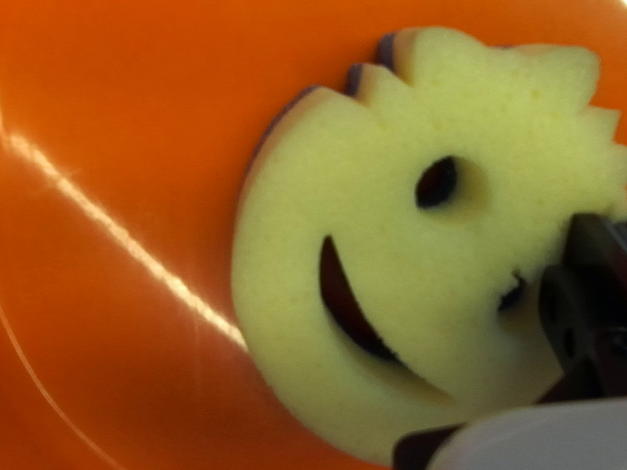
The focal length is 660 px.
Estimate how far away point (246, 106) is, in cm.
17.0
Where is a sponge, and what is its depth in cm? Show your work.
Location: (430, 279)
Edge pixels: (328, 441), (504, 47)
Apparent size = sqrt((504 - 328)**2 + (441 - 47)**2) = 432 px
Real size ~ 10.3 cm
Distance from the camera = focal length * real size / apparent size = 660 * 10.3 / 432 = 15.7 cm
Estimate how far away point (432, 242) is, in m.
0.16
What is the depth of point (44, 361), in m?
0.18
